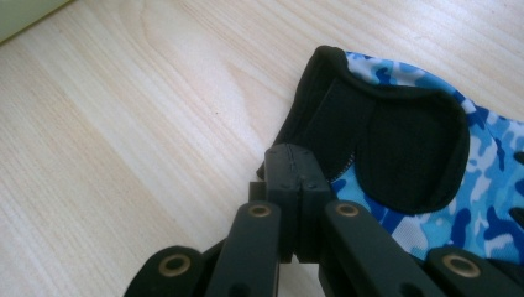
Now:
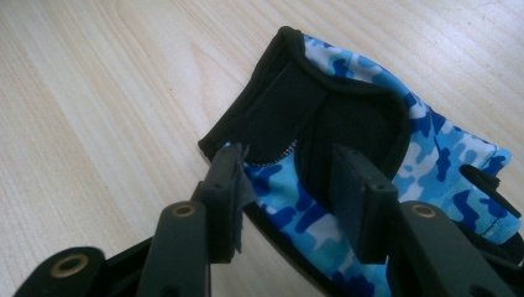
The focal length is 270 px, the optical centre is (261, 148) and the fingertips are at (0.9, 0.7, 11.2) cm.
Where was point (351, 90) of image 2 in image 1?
[399, 97]
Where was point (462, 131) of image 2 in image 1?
[508, 120]
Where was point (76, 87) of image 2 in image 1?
[121, 122]
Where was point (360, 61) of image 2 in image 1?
[402, 67]
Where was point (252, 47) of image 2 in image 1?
[288, 60]
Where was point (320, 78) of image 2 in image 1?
[366, 89]
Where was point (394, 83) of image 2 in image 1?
[439, 83]
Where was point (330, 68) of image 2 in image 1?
[374, 78]
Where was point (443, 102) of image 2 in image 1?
[483, 93]
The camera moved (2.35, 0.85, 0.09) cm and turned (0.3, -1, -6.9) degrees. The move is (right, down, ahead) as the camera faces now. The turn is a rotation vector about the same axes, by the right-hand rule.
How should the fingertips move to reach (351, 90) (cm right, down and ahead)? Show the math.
In image 1: (399, 97)
Lens distortion: small
With the camera's turn undone = (399, 97) rotated by (-0.3, 1, 6.9) degrees = (410, 115)
Parallax in x = 410 − 351 = 59 px
Pixels from centre = 410 − 261 = 149 px
Depth = (focal length × move right − pixels from centre × move ahead) / parallax = (270 × 2.35 − 149 × 0.09) / 59 = (634.5 − 13.41) / 59 = 621.09 / 59 = 10.5 cm
Right of the camera = (x − centre x) × depth / focal length = (351 − 261) × 10.5 / 270 = 3.5 cm
Down from the camera = (y − centre y) × depth / focal length = (90 − 148) × 10.5 / 270 = -2.3 cm
Offset = (right, down, depth) − fingertips = (3.5, -2.3, 10.5) − (0.9, 0.7, 11.2) = (2.6, -3.0, -0.7) cm
Between the fingers? no
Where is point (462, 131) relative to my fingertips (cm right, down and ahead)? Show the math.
In image 1: (508, 120)
Lens distortion: small
With the camera's turn undone = (508, 120) rotated by (-0.3, 1, 6.9) degrees = (518, 152)
Parallax in x = 518 − 462 = 56 px
Pixels from centre = 518 − 261 = 257 px
Depth = (focal length × move right − pixels from centre × move ahead) / parallax = (270 × 2.35 − 257 × 0.09) / 56 = (634.5 − 23.13) / 56 = 611.37 / 56 = 10.9 cm
Right of the camera = (x − centre x) × depth / focal length = (462 − 261) × 10.9 / 270 = 8.1 cm
Down from the camera = (y − centre y) × depth / focal length = (131 − 148) × 10.9 / 270 = -0.7 cm
Offset = (right, down, depth) − fingertips = (8.1, -0.7, 10.9) − (0.9, 0.7, 11.2) = (7.2, -1.4, -0.3) cm
Between the fingers? no
